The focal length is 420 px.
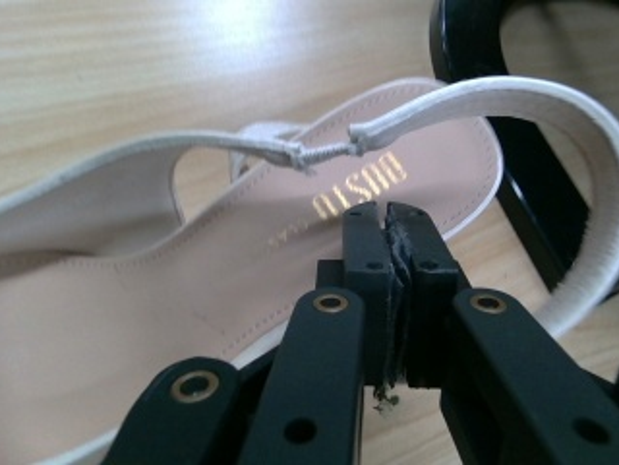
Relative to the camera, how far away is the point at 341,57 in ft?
0.721

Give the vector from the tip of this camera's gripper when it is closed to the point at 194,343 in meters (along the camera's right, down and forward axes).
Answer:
(-0.056, 0.035, 0.030)

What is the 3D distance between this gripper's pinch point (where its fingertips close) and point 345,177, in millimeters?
35

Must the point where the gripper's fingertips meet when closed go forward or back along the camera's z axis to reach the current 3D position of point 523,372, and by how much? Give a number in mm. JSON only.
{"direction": "back", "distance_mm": 55}

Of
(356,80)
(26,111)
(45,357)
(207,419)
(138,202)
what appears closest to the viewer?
(207,419)

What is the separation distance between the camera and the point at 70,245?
0.485 ft

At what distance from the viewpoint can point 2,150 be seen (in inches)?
6.48

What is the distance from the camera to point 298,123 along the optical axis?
199 millimetres

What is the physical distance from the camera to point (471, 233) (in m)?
0.195

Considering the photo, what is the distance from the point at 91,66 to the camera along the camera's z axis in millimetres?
186

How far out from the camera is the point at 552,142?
0.229m

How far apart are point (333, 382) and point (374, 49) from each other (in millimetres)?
211

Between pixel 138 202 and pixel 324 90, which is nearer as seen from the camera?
pixel 138 202

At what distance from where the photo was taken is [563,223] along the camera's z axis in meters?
0.193

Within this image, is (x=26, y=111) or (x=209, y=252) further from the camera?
(x=26, y=111)

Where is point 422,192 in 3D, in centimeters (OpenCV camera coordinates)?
(3.9, -1.4, 14.1)

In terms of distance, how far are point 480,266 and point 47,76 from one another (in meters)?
0.203

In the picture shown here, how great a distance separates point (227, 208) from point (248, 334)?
0.144ft

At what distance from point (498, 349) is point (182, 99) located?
6.76 inches

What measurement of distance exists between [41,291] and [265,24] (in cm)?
16.0

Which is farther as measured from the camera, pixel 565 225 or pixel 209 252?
pixel 565 225

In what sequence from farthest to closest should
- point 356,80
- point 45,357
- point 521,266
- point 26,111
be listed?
point 356,80, point 521,266, point 26,111, point 45,357

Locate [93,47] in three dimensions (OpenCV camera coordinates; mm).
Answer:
(-94, -81, 190)

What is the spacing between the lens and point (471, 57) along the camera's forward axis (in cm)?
22.2

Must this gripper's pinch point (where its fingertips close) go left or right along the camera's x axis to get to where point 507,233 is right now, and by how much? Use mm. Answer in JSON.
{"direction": "right", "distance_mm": 79}

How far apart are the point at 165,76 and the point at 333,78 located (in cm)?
8.0

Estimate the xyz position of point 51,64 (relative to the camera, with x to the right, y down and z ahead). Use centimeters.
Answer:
(-10.7, -7.0, 18.2)
